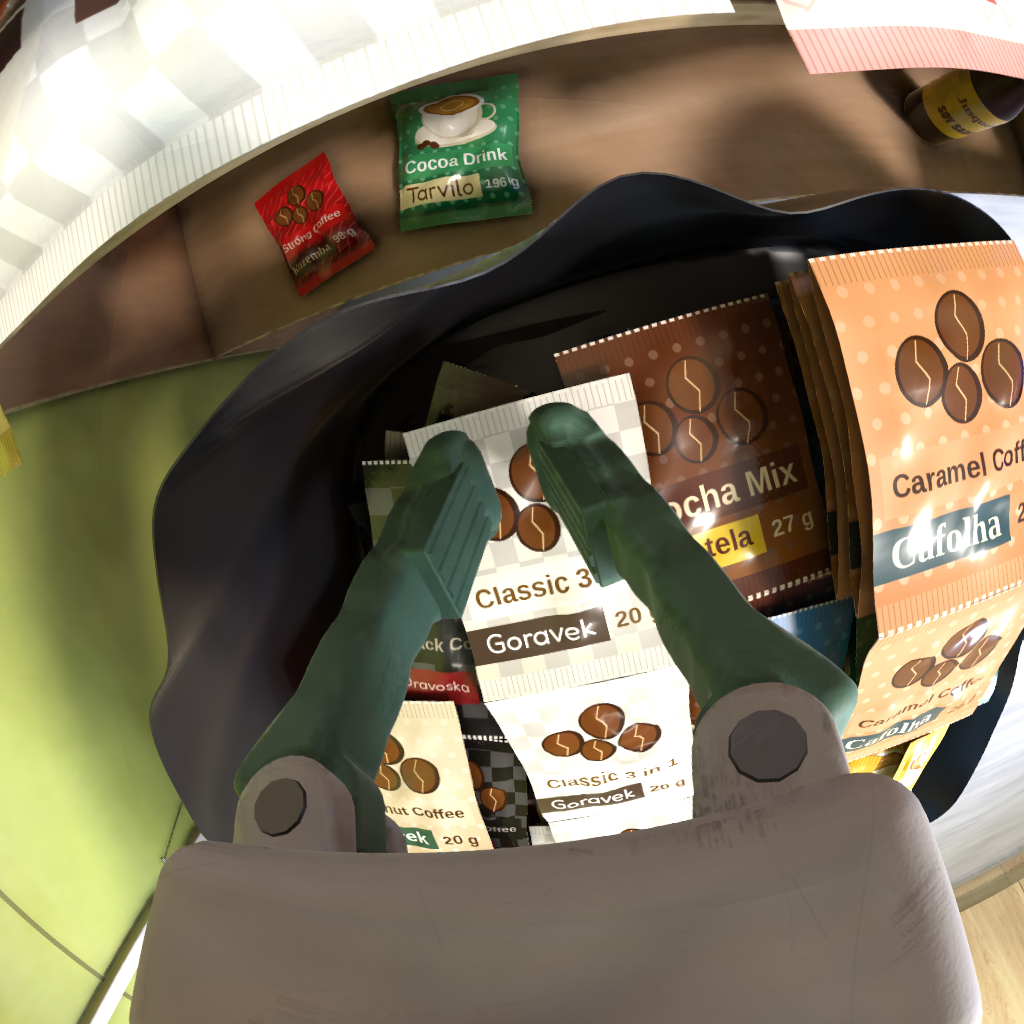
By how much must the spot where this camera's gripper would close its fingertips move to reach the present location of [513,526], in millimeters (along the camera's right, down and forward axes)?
(0, 17, 35)

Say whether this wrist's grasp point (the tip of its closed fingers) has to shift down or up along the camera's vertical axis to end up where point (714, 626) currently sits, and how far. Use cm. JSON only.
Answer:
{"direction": "down", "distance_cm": 2.8}

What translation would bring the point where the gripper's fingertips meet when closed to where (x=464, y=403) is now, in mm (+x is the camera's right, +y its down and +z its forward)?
(-16, -25, 41)

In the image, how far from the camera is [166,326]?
1.168 ft

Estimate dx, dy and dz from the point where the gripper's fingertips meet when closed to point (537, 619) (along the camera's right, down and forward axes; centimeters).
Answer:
(0.8, 4.9, 4.2)

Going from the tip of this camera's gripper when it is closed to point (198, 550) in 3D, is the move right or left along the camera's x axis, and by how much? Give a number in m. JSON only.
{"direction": "left", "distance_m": 0.086}

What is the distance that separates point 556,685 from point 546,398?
99 millimetres

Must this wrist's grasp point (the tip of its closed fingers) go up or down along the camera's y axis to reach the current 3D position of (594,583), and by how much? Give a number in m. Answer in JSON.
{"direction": "down", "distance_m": 0.036}

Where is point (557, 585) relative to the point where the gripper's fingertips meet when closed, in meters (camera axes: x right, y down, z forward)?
(0.015, 0.036, 0.038)

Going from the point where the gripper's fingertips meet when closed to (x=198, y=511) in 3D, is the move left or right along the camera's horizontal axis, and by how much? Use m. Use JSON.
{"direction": "left", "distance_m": 0.083}

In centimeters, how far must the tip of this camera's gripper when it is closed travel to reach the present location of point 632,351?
6.4

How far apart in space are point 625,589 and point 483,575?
48 mm

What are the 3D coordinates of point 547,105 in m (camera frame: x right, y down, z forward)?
(0.027, -0.314, 0.322)

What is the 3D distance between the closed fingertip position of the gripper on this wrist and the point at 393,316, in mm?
51

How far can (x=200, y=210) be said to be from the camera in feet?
1.21

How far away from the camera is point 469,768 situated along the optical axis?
202 mm

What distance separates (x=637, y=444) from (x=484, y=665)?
0.09 m

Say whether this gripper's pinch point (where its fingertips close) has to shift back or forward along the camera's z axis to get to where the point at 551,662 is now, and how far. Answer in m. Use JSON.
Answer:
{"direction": "forward", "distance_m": 0.044}

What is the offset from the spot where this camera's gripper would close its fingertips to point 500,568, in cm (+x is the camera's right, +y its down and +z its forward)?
(-0.4, 3.1, 3.9)

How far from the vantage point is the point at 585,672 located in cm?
17.8
